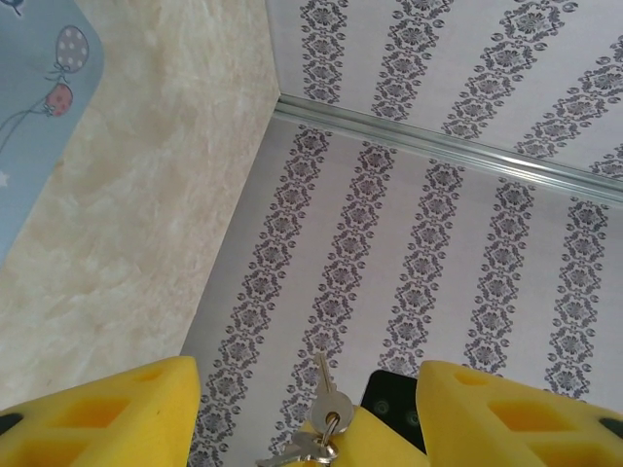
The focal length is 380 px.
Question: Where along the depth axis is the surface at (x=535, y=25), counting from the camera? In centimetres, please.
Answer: Maybe 47.1 cm.

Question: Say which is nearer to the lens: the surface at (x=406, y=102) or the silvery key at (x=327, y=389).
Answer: I'd say the silvery key at (x=327, y=389).

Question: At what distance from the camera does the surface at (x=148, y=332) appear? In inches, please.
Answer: 17.8 in.

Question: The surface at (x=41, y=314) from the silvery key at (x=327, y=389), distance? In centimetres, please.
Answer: roughly 24.7 cm

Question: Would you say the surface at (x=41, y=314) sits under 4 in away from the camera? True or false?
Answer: False

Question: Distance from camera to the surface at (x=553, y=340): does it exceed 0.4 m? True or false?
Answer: True

